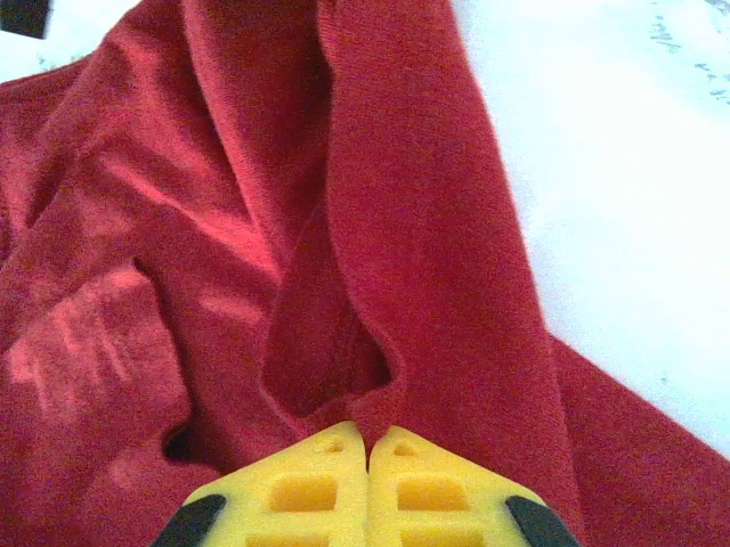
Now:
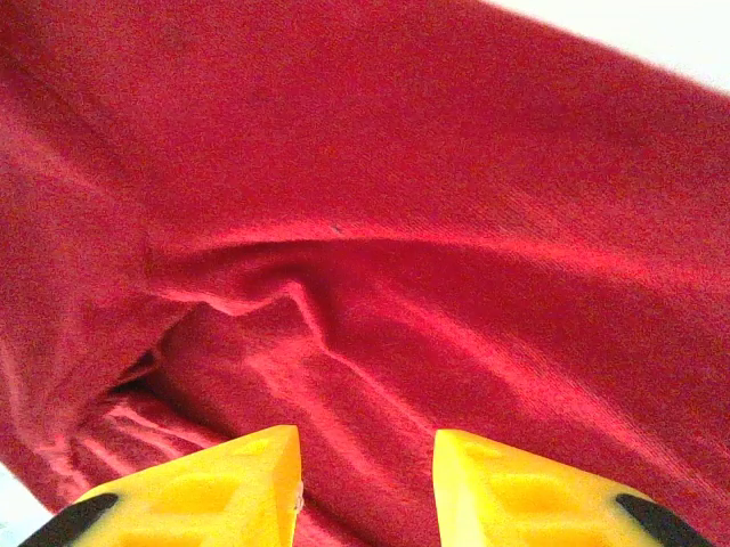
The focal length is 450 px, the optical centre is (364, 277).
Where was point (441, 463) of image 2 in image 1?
on the gripper
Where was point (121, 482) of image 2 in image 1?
on the gripper
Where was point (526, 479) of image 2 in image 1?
on the gripper
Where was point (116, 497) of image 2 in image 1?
on the gripper
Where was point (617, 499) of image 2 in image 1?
on the gripper
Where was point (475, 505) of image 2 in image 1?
on the gripper
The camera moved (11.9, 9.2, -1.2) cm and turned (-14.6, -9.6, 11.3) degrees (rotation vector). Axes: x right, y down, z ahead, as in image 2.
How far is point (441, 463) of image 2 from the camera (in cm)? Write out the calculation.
Match in image 1: it moves with the camera, so can't triangulate
Depth by eye ≈ 8.6 cm
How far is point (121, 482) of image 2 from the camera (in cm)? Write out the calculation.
Match in image 1: it moves with the camera, so can't triangulate
Depth by eye ≈ 6.8 cm
